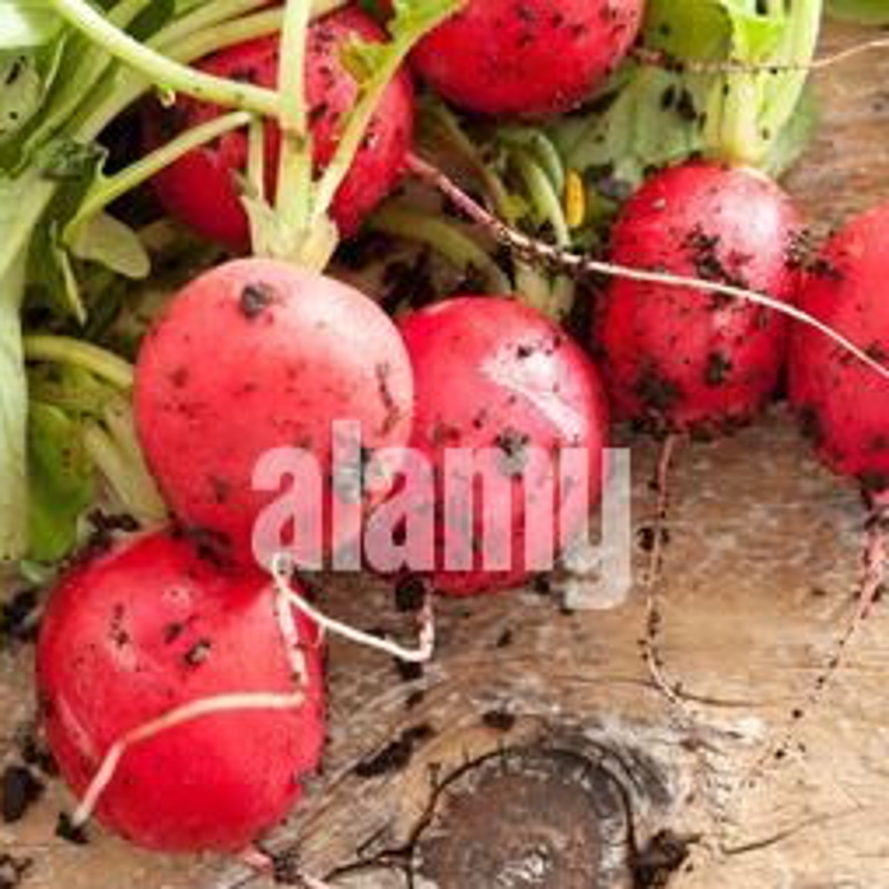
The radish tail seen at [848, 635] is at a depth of 37 cm.
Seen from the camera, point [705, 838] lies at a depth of 38 cm.
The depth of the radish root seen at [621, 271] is 36 cm.
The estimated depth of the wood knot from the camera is 38 cm.
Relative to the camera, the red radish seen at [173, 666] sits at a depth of 35 cm.
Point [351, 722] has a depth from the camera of 38 cm.
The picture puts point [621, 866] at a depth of 38 cm.
